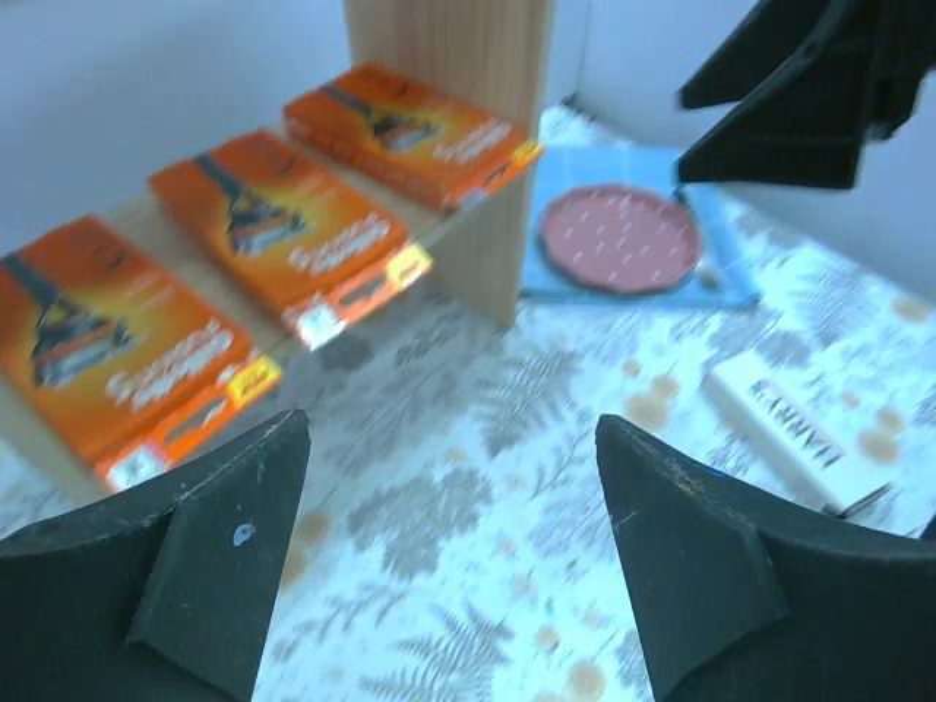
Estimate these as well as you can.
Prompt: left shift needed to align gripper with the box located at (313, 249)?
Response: Yes

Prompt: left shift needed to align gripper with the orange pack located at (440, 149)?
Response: Yes

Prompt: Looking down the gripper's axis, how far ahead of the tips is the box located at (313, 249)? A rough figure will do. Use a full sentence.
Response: Along the gripper's pointing direction, the box located at (313, 249) lies ahead of the fingertips by 20 cm.

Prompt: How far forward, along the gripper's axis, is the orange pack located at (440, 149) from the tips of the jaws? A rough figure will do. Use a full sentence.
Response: Along the gripper's pointing direction, the orange pack located at (440, 149) lies ahead of the fingertips by 31 cm.

